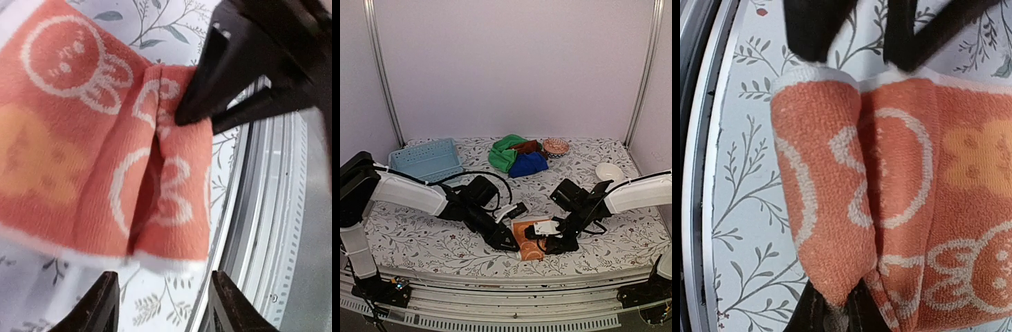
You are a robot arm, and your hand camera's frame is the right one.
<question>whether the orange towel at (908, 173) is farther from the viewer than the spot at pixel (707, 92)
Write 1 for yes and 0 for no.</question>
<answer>0</answer>
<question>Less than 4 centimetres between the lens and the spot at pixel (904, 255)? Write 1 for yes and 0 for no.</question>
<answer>0</answer>
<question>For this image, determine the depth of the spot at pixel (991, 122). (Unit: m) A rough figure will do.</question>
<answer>It's about 0.10 metres away.</answer>
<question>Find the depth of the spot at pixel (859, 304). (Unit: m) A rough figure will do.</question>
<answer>Maybe 0.07 metres.</answer>
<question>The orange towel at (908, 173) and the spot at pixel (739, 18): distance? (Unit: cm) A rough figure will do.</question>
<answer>approx 14 centimetres</answer>
